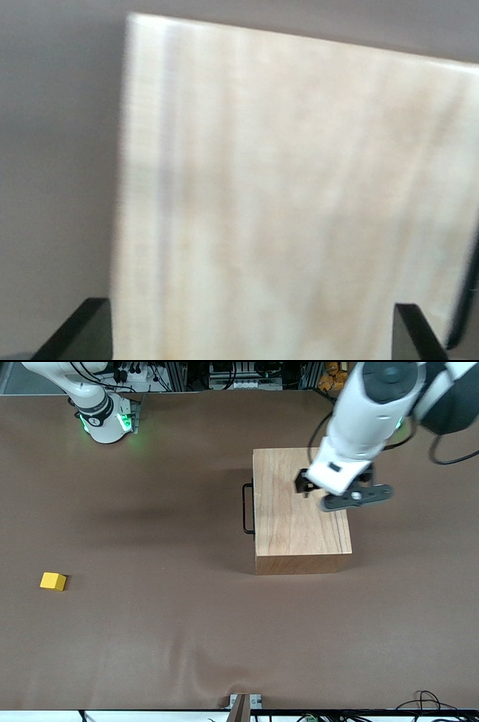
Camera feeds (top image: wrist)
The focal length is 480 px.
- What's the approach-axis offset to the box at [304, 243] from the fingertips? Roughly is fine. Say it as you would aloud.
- Nineteen centimetres.
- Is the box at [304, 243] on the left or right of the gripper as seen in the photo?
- Right.
